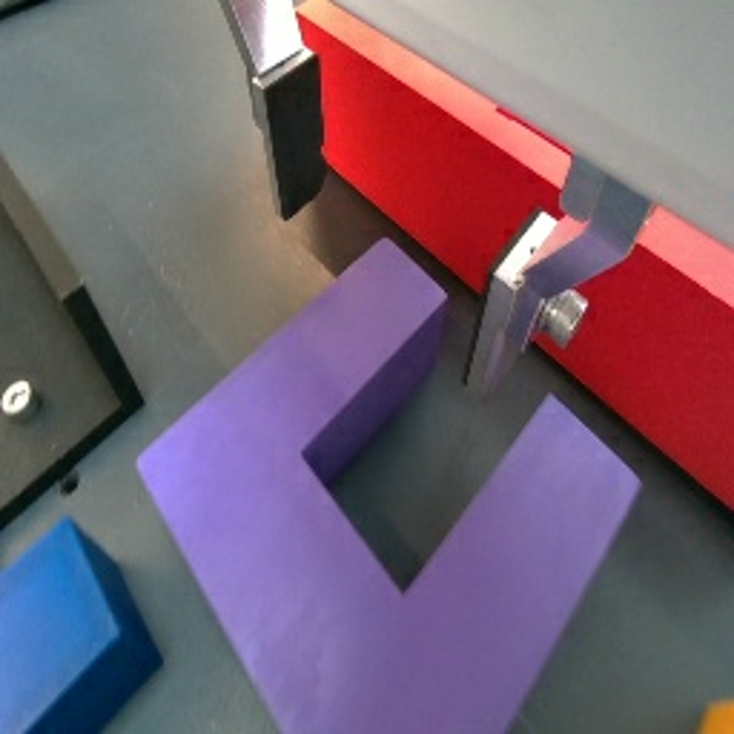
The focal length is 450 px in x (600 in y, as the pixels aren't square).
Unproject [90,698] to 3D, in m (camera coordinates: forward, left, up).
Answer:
(0.107, 0.065, -0.060)

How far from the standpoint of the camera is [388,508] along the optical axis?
14.9 cm

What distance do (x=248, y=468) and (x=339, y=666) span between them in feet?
0.147

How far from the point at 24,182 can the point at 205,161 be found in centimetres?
8.8

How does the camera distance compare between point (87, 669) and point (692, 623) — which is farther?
point (692, 623)

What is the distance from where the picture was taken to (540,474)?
0.122 meters

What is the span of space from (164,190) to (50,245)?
9.5 centimetres

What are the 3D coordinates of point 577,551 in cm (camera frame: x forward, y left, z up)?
(11.3, -5.6, -3.5)

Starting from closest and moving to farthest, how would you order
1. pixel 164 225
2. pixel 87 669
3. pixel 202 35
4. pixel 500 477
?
1. pixel 87 669
2. pixel 500 477
3. pixel 164 225
4. pixel 202 35

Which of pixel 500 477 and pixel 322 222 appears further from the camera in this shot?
pixel 322 222

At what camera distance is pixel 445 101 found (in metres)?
0.160

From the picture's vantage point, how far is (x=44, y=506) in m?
0.147

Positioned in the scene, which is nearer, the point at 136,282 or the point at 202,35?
the point at 136,282

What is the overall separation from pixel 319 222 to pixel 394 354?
89mm

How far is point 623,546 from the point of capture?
0.474 feet

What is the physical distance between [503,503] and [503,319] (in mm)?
37

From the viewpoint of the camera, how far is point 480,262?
0.177 metres

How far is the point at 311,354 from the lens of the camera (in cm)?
13.9

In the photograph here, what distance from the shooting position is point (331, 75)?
19.3cm

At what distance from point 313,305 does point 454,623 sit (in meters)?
0.083

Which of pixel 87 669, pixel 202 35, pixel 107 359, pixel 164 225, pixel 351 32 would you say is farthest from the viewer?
pixel 202 35

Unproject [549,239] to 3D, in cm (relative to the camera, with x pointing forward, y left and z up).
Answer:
(10.9, -4.6, 2.3)

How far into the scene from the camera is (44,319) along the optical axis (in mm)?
174
